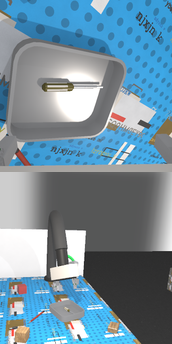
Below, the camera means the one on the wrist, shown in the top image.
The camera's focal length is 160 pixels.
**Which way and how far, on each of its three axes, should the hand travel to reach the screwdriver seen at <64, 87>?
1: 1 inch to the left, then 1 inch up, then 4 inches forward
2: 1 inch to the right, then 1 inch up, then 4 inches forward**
1: 1 inch to the left, then 1 inch up, then 4 inches forward

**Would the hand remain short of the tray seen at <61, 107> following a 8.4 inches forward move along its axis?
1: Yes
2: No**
2: No

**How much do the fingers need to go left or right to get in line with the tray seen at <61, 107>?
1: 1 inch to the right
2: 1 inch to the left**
2: 1 inch to the left

